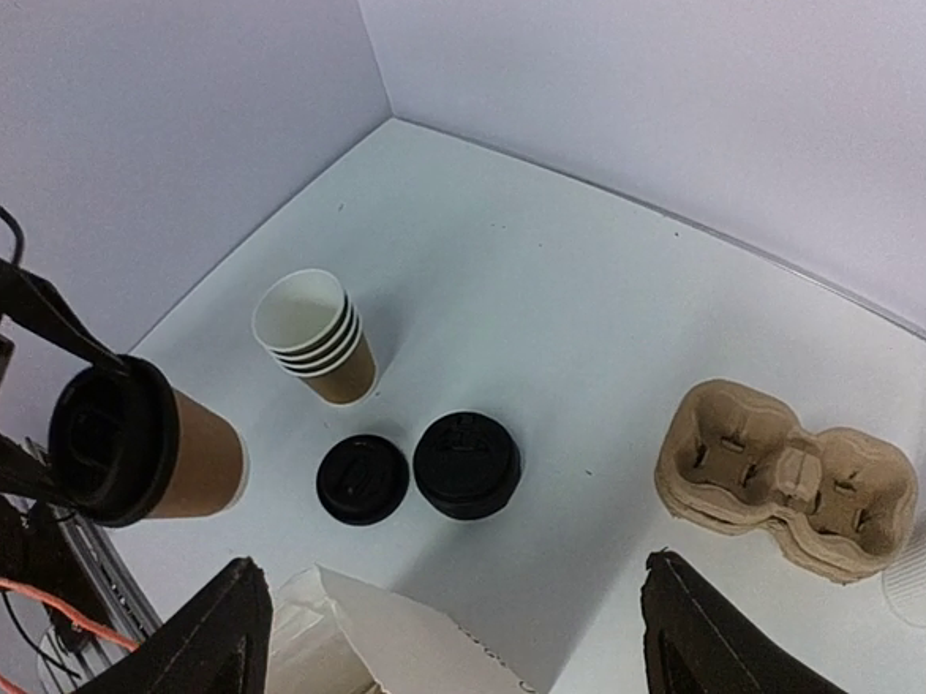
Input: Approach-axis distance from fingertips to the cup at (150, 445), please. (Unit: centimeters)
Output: 11.1 cm
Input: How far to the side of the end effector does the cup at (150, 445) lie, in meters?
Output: Left 0.140 m
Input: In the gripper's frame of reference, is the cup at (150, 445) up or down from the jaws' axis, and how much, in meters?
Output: Down 0.062 m
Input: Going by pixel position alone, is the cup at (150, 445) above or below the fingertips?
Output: Above
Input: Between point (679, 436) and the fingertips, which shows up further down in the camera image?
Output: The fingertips
